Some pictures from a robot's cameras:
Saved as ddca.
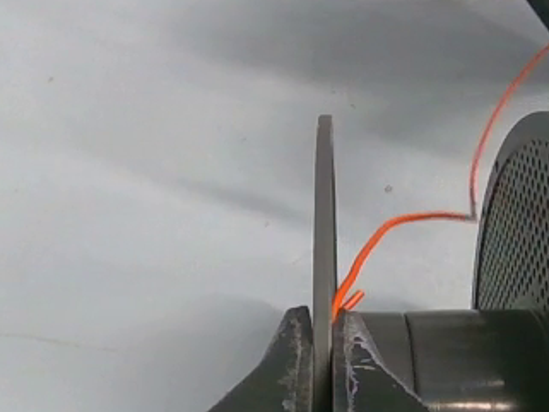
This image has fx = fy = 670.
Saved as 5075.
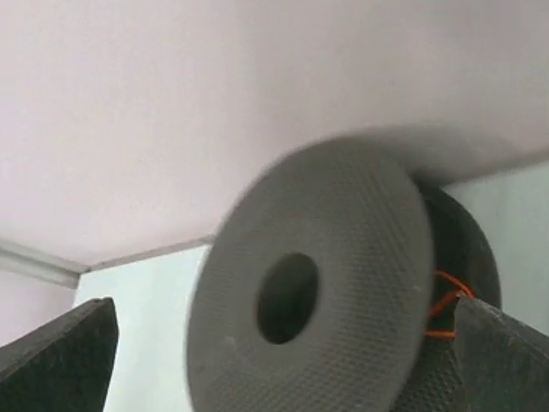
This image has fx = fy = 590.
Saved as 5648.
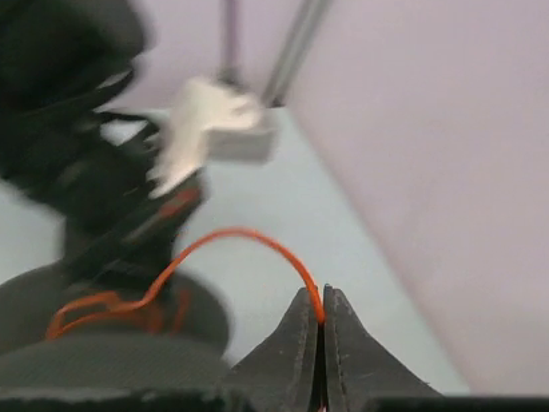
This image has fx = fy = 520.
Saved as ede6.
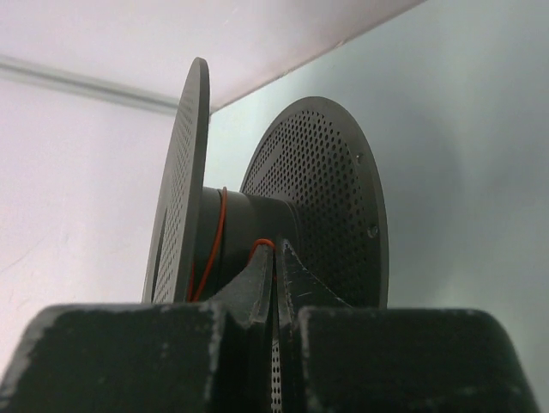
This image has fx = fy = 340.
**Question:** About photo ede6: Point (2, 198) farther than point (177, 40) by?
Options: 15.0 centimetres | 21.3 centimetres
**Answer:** 21.3 centimetres

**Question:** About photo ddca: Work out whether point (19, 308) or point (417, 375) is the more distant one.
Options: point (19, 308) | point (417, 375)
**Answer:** point (19, 308)

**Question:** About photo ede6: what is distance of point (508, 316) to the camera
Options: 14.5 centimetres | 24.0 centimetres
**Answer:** 14.5 centimetres

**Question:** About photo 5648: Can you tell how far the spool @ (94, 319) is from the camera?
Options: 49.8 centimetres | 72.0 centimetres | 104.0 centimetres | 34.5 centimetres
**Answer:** 34.5 centimetres

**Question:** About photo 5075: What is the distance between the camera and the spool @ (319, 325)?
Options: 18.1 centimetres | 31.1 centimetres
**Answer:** 31.1 centimetres

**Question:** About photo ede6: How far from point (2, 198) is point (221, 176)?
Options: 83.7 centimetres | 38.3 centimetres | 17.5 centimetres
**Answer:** 38.3 centimetres

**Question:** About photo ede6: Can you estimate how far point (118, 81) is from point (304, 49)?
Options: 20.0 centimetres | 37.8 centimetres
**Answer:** 37.8 centimetres

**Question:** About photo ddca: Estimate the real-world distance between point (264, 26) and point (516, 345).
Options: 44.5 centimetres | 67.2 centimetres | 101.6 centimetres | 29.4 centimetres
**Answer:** 29.4 centimetres

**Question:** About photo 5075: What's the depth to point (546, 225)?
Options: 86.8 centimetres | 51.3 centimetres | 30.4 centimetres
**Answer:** 30.4 centimetres

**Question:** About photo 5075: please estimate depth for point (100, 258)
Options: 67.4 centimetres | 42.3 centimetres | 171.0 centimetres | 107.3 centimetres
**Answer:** 67.4 centimetres

